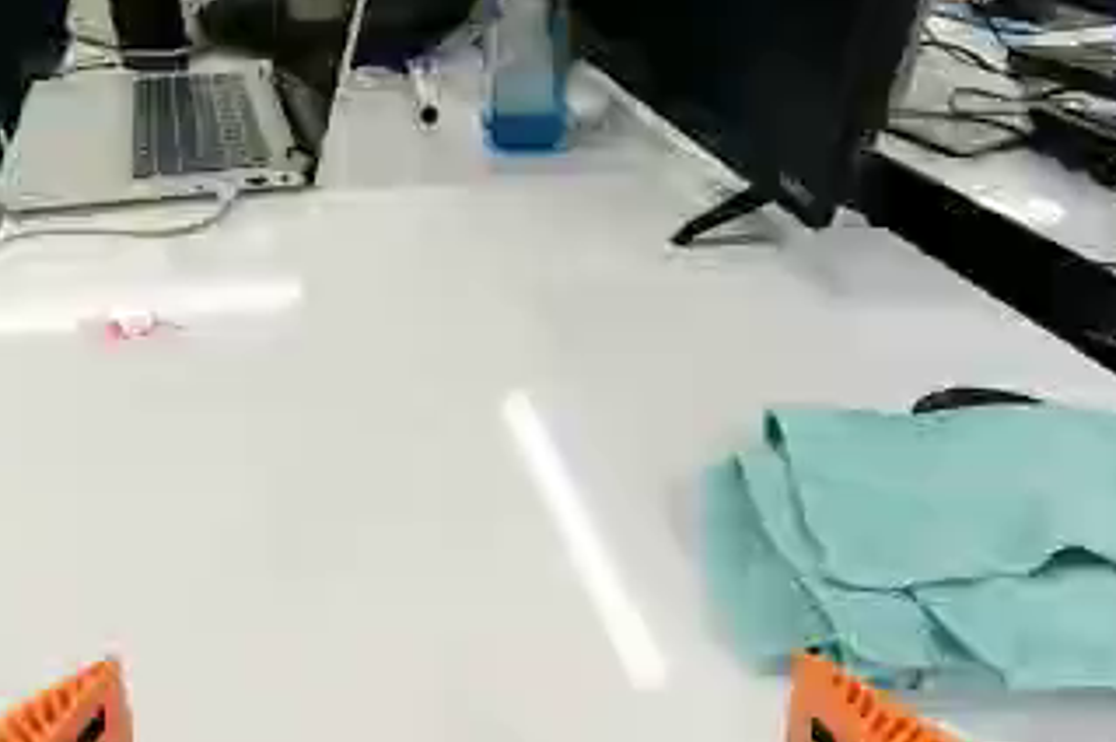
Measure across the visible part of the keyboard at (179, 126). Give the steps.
True size ≈ 10.3 cm
Endpoints: (134, 126), (257, 126)
Size in pixels = 257 - 134 = 123 px
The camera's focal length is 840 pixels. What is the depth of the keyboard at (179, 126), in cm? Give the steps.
Depth = focal length * true size / size in pixels = 840 * 10.3 / 123 = 70.3 cm
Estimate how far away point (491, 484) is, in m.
0.36
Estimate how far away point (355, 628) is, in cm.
29.6
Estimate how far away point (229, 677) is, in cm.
27.7
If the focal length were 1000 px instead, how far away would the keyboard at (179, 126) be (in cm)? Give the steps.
Depth = focal length * true size / size in pixels = 1000 * 10.3 / 123 = 83.7 cm
